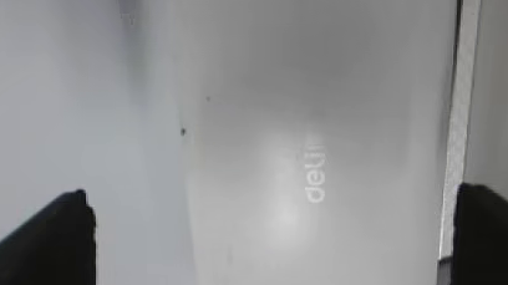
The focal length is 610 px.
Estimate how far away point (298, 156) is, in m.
0.139
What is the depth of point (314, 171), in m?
0.141
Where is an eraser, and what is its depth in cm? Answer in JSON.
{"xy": [313, 87], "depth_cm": 13.4}
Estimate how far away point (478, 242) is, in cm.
10.5
